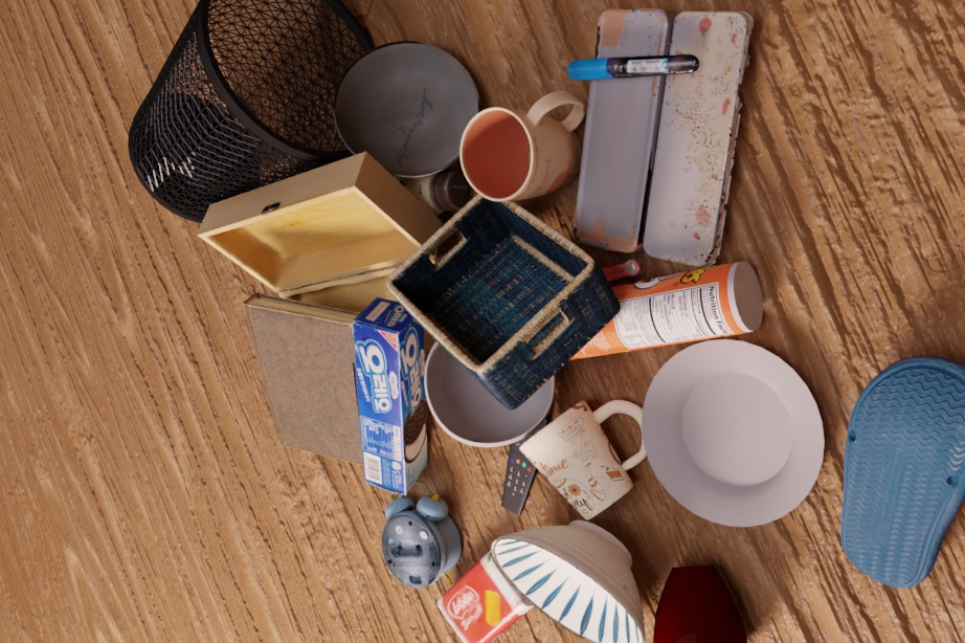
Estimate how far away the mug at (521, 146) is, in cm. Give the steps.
Endpoints: (459, 146), (578, 146)
True size ≈ 11.2 cm
Size in the image = 578 − 459 = 119 px
Focal length ≈ 960 px
Distance from the camera = focal length × true size ÷ size in the image = 960 × 11.2 ÷ 119 = 90.4 cm
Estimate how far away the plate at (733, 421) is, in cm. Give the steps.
Endpoints: (732, 340), (732, 526)
True size ≈ 17.0 cm
Size in the image = 526 − 340 = 186 px
Distance from the camera = focal length × true size ÷ size in the image = 960 × 17.0 ÷ 186 = 87.7 cm
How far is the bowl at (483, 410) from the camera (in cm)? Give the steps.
Endpoints: (424, 369), (551, 408)
True size ≈ 13.6 cm
Size in the image = √((551 − 424)² + (408 − 369)²) = 133 px
Distance from the camera = focal length × true size ÷ size in the image = 960 × 13.6 ÷ 133 = 98.2 cm
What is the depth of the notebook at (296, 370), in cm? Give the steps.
Endpoints: (300, 302), (308, 452)
True size ≈ 17.3 cm
Size in the image = √((308 − 300)² + (452 − 302)²) = 150 px
Distance from the camera = focal length × true size ÷ size in the image = 960 × 17.3 ÷ 150 = 110.7 cm
